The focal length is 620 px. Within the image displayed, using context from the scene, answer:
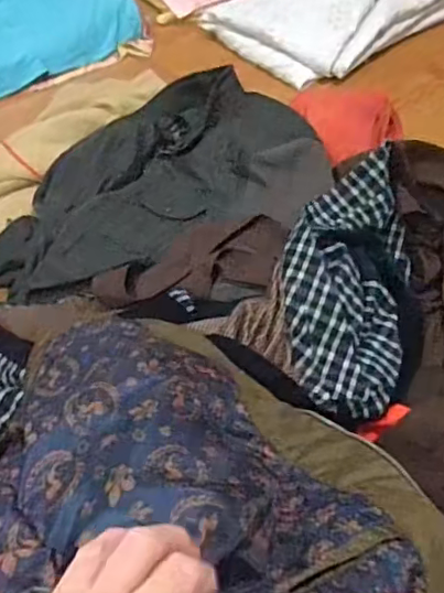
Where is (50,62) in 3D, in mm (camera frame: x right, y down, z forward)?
(-375, -512, 1376)

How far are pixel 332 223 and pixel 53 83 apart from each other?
87.1 centimetres

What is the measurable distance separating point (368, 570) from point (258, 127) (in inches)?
28.59

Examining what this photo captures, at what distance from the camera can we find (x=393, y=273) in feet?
2.705

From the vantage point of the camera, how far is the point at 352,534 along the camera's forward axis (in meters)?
0.362

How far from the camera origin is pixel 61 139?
1084 millimetres

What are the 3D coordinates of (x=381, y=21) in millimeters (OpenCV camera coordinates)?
(339, -583, 1300)

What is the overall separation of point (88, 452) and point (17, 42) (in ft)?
3.933

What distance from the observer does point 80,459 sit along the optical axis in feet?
1.392

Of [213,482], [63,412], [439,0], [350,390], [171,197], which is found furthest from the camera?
[439,0]

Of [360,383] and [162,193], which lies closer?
[360,383]

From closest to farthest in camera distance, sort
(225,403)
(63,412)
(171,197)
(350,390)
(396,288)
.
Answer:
(63,412) < (225,403) < (350,390) < (396,288) < (171,197)

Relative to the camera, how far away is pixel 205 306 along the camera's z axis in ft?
2.409

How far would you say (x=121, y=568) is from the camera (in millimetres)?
262

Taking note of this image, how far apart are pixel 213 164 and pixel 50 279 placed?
28.8cm

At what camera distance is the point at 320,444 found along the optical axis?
1.604ft

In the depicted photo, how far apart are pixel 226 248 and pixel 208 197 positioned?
0.121 m

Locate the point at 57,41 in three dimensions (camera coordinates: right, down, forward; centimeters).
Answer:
(-36.0, -56.1, 138.4)

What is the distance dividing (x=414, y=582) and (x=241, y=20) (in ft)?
4.345

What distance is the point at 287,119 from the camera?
3.072ft

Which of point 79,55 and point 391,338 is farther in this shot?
point 79,55

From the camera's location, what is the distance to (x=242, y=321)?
0.665 meters

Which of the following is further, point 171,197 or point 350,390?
point 171,197
